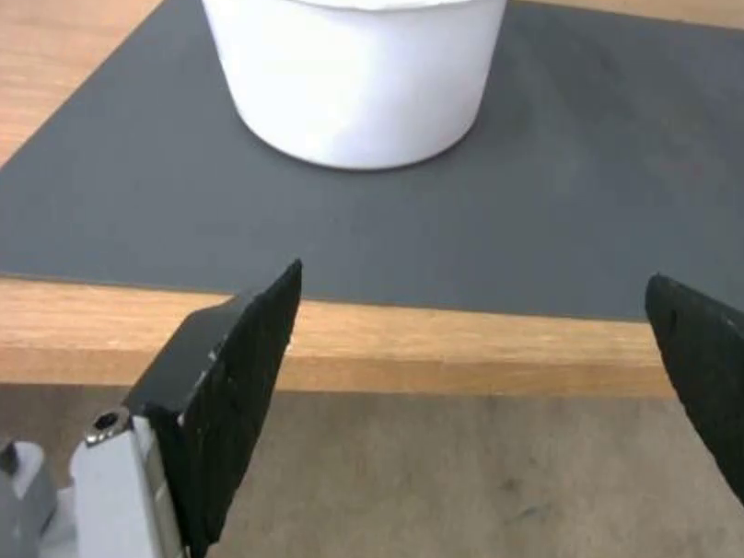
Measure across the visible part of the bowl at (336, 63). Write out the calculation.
True size ≈ 17.2 cm
Opposite edges: (220, 63), (491, 63)
Size in pixels = 491 − 220 = 271 px
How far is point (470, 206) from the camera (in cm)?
28.2
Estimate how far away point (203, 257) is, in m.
0.233
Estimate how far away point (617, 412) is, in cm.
116.4
